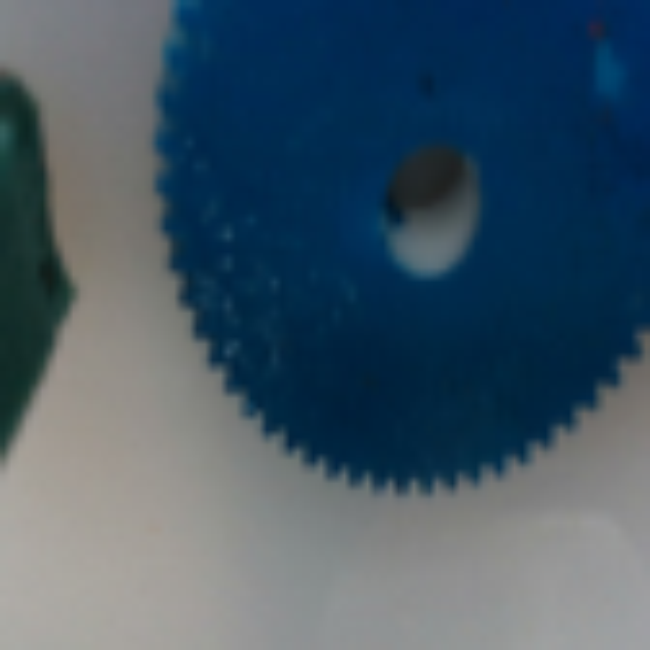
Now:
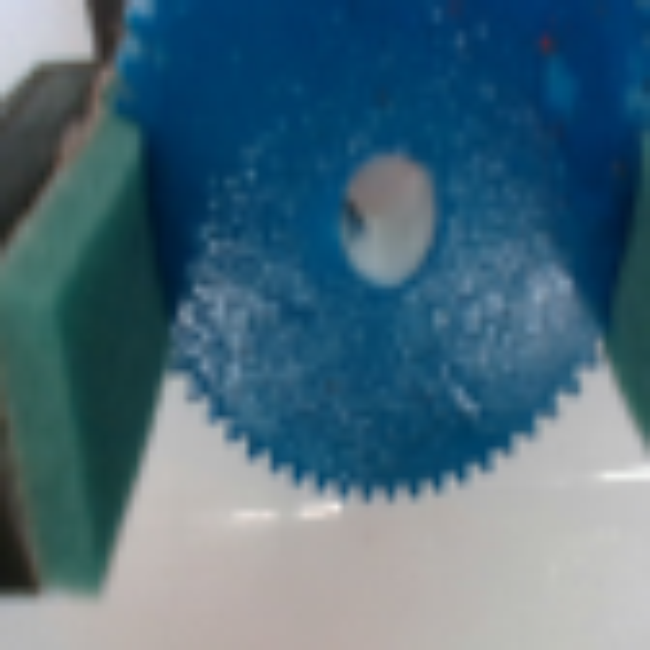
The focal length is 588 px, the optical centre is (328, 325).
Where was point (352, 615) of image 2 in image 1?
out of view
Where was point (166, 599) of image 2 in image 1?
out of view
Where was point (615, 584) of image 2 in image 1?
out of view
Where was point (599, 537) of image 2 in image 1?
out of view
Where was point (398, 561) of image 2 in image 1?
out of view
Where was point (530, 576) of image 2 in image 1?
out of view
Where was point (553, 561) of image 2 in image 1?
out of view
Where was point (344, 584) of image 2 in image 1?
out of view
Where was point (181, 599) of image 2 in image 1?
out of view
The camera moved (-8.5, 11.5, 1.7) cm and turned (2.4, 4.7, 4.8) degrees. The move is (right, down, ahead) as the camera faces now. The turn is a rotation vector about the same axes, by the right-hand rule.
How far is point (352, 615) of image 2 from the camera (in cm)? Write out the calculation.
Match in image 1: out of view, so can't triangulate
Estimated depth ≈ 38.7 cm
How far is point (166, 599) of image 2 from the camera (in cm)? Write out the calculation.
Match in image 1: out of view, so can't triangulate
Estimated depth ≈ 38.1 cm
